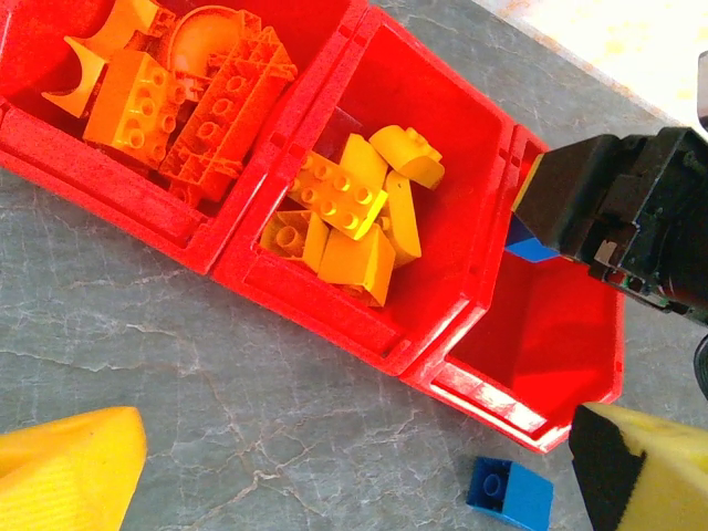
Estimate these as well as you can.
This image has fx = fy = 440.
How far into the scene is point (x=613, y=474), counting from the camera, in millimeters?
It's roughly 79 millimeters from the lens.
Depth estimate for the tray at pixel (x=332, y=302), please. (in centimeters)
The depth is 22.8 centimeters.
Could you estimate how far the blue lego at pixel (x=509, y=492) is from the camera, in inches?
Somewhere near 10.3 inches.
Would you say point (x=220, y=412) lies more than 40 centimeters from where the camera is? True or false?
False
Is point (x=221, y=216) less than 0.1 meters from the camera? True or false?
False
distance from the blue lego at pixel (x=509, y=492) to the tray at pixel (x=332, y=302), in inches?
Around 6.4 inches.
